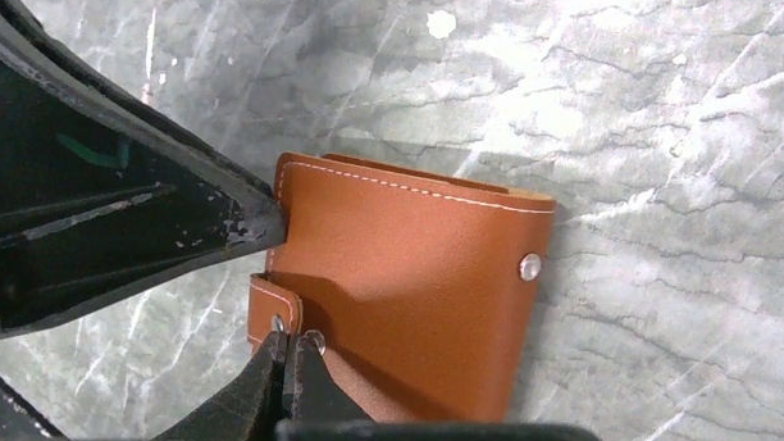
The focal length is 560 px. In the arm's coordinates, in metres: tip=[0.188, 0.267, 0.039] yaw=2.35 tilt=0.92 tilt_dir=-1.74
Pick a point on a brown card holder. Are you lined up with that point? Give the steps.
Brown card holder: pixel (400, 269)
Going straight down, the gripper lands at: (356, 325)
Offset right in the image ~ 0.025 m
Offset up in the image ~ 0.022 m
Image right, in the arm's axes = (cos(yaw), sin(yaw)) = (cos(2.35), sin(2.35)) = (-0.703, 0.711)
Image up, in the arm's axes = (-sin(yaw), cos(yaw)) = (-0.711, -0.703)
Move = offset right * image right + offset up * image up = 0.025 * (-0.703, 0.711) + 0.022 * (-0.711, -0.703) = (-0.033, 0.002) m
New position = tip + move = (0.188, 0.267) + (-0.033, 0.002) = (0.155, 0.269) m
Length of the move = sqrt((-0.033)**2 + 0.002**2) = 0.033 m
Lined up (within 0.02 m)? 0.033 >= 0.02, so no
